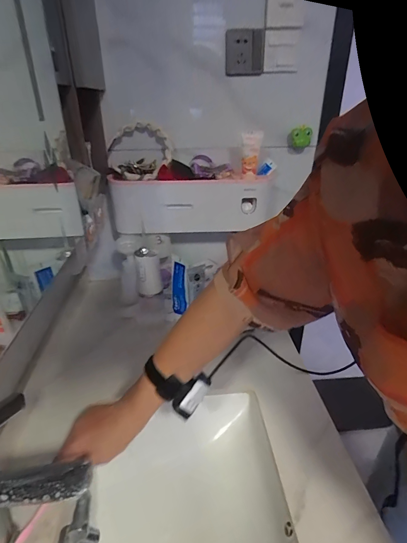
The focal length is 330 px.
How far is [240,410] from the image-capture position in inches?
24.22

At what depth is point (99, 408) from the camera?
0.477 meters

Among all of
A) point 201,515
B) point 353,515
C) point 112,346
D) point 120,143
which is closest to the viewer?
point 353,515

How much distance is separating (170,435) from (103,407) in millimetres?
164

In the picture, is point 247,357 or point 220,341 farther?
point 247,357

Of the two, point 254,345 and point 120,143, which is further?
point 120,143

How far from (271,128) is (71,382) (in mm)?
747

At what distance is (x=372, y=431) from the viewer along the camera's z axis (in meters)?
1.478

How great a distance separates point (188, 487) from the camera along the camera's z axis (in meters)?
0.548

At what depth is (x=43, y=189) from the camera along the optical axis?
2.508ft

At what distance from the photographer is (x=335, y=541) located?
1.315 feet

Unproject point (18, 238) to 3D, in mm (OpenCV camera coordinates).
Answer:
(-472, -84, 827)

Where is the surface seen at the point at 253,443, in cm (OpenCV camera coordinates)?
(9.0, 31.2, 59.1)

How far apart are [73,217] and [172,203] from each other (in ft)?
0.809

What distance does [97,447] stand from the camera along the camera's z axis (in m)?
0.446

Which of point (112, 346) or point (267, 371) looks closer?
point (267, 371)

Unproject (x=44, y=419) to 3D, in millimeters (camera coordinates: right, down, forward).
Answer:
(-267, 248, 546)

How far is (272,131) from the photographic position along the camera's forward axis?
0.833 m

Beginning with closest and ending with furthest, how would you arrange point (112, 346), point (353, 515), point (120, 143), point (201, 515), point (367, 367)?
1. point (367, 367)
2. point (353, 515)
3. point (201, 515)
4. point (112, 346)
5. point (120, 143)

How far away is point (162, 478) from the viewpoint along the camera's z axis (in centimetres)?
54.8

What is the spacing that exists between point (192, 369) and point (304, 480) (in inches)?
9.20

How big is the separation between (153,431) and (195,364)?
0.216 m

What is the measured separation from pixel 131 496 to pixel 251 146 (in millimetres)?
739
